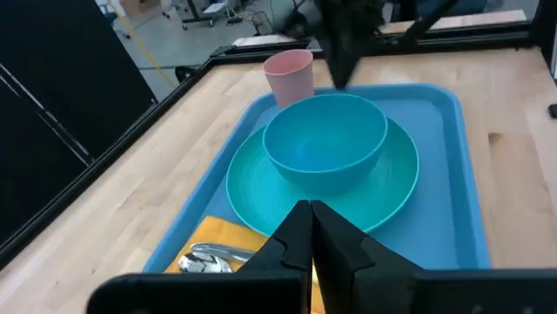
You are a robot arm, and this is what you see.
Right now, the pink cup is 34.8 cm from the gripper tips.
The fingertips will meet the orange napkin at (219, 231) after a gripper-frame move of 9.0 cm left, 15.5 cm down and 21.3 cm forward.
In the left-right direction, the blue bowl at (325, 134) is displaced from the claw by 5.2 cm right.
Measured left/right from the fingertips, the teal plate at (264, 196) sits 3.5 cm left.
The teal plate lies ahead of the gripper tips, along the gripper axis, by 26.0 cm.
